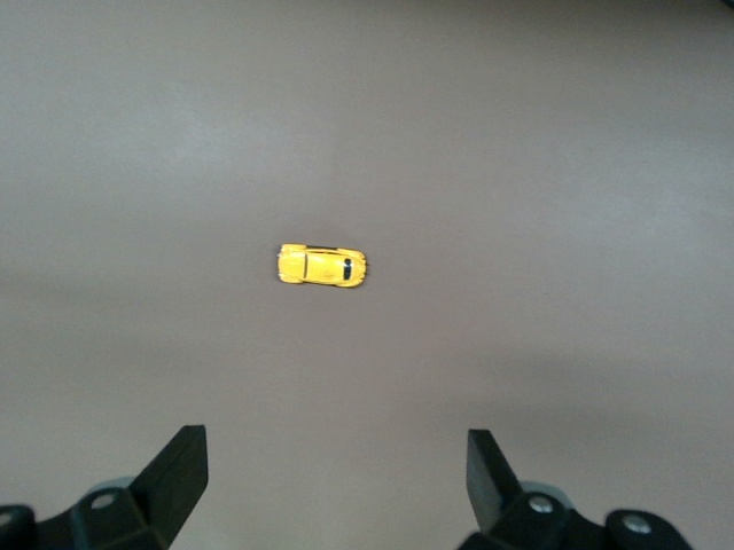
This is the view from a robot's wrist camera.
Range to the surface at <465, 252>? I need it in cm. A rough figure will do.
55 cm
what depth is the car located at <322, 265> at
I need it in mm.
528 mm
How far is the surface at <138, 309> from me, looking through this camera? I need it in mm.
572 mm
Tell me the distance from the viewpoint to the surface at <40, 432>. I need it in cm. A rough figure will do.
60 cm
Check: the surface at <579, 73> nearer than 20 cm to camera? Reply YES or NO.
NO
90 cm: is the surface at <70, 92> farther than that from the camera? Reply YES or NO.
NO
